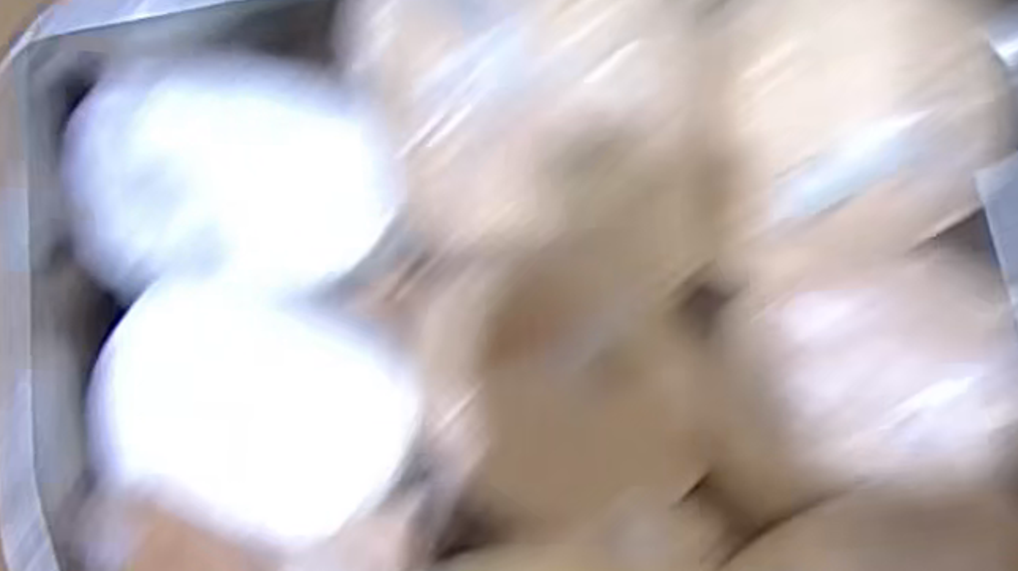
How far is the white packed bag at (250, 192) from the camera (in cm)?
88.4
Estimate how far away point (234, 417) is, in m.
0.836
